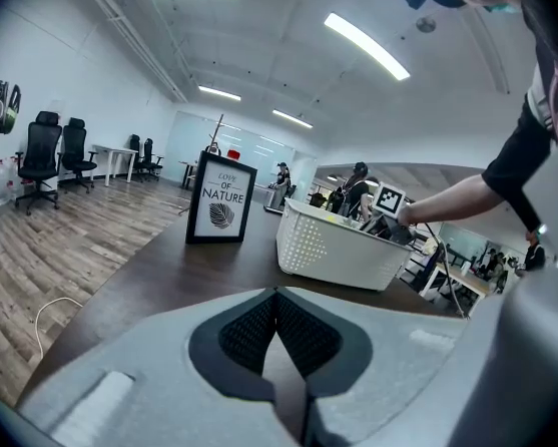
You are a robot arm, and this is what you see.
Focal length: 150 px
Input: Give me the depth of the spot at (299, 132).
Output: About 4.783 metres.
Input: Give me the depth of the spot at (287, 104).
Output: About 3.985 metres.
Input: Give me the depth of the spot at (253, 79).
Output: About 3.229 metres.
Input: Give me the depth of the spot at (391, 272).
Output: About 0.349 metres.
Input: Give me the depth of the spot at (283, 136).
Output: About 4.752 metres.
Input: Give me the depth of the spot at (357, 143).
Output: About 3.571 metres.
